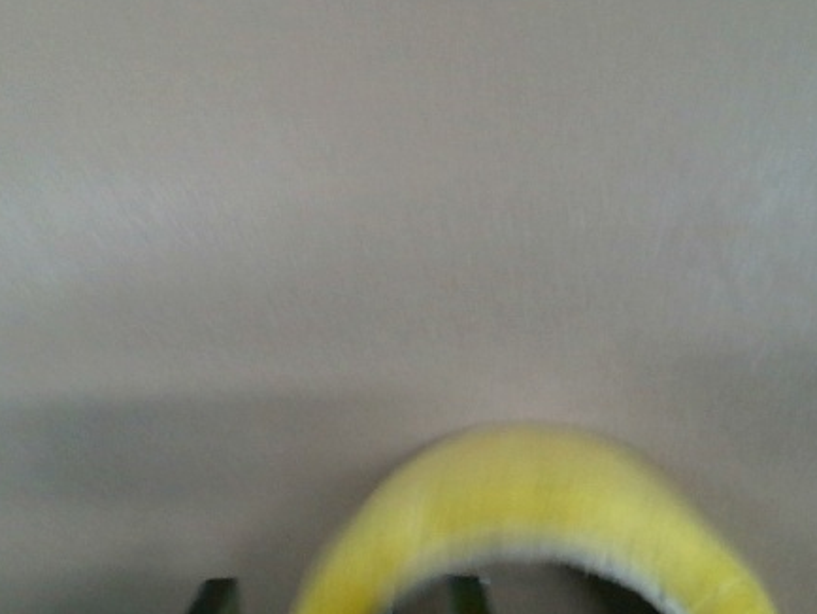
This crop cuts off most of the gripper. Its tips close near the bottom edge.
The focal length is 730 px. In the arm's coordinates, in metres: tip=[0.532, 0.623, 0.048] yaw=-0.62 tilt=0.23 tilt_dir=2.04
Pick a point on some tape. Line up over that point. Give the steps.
Tape: pixel (519, 492)
Where the gripper would land: (342, 611)
Gap right in the image ≈ 0.039 m
Gap up in the image ≈ 0.028 m
Image right, in the arm's axes = (cos(yaw), sin(yaw)) = (cos(-0.62), sin(-0.62)) = (0.814, -0.581)
Image up, in the arm's axes = (-sin(yaw), cos(yaw)) = (0.581, 0.814)
Move = gap right × image right + gap up × image up = 0.039 × (0.814, -0.581) + 0.028 × (0.581, 0.814) = (0.048, 0.000) m
Target = tip + move = (0.532, 0.623) + (0.048, 0.000) = (0.580, 0.623) m
Distance to move = √(0.048² + 0.000²) = 0.048 m
Lined up before the move (within 0.02 m)? 0.048 ≥ 0.02, so no
